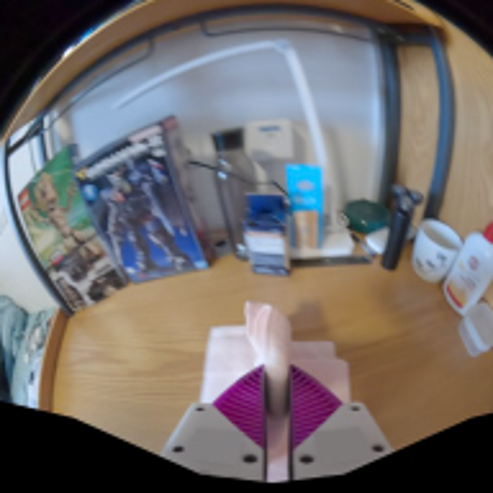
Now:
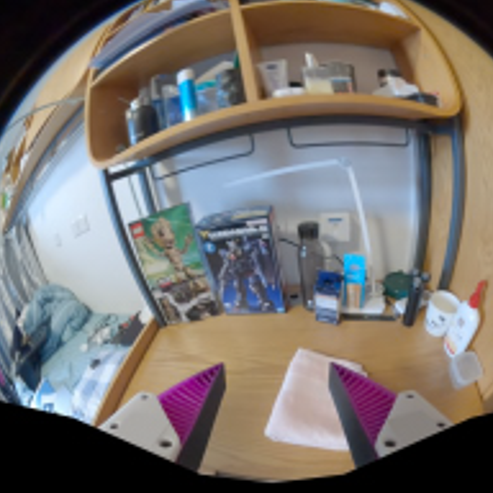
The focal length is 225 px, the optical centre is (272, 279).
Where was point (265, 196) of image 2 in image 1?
[170, 111]
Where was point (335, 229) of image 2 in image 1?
[270, 142]
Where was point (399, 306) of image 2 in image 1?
[372, 243]
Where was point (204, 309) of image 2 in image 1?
[105, 282]
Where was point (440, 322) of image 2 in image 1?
[439, 262]
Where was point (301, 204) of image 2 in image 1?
[221, 116]
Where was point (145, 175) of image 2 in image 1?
[41, 133]
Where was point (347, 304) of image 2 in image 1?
[299, 244]
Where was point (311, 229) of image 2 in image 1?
[232, 135]
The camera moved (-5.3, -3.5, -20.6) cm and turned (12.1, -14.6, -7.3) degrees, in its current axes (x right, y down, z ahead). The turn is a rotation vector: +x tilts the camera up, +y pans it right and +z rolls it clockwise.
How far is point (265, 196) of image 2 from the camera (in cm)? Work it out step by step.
In image 1: (170, 111)
Lens distortion: too large to triangulate
Depth by eye ≈ 65.9 cm
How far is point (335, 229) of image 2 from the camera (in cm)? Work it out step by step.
In image 1: (270, 142)
Lens distortion: too large to triangulate
Depth by eye ≈ 63.3 cm
